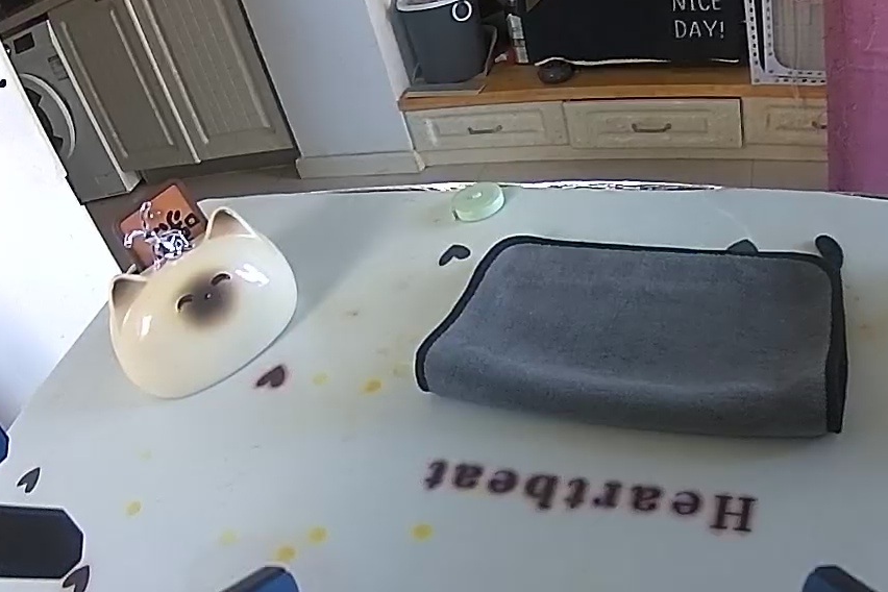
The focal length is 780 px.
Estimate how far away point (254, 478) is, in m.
0.55
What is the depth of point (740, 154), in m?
2.03
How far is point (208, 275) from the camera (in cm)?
59.9
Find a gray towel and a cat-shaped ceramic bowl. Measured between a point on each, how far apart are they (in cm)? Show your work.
Gray towel: pixel (635, 338), depth: about 56.6 cm
Cat-shaped ceramic bowl: pixel (189, 323), depth: about 59.4 cm
Difference in the image plane: about 36.4 cm
Depth difference = 59.4 - 56.6 = 2.8 cm
Distance = sqrt(difference in the image plane^2 + depth difference^2) = sqrt(36.4^2 + 2.8^2) = 36.5 cm
